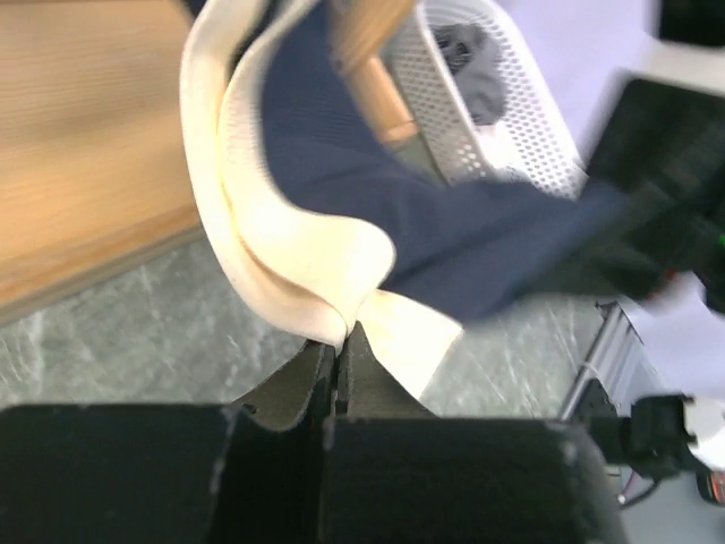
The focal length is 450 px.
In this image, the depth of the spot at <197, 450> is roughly 3 centimetres.
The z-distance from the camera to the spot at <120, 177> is 35 centimetres.
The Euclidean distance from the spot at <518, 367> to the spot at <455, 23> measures 49 centimetres.
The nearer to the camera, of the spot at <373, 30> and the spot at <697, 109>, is the spot at <697, 109>.
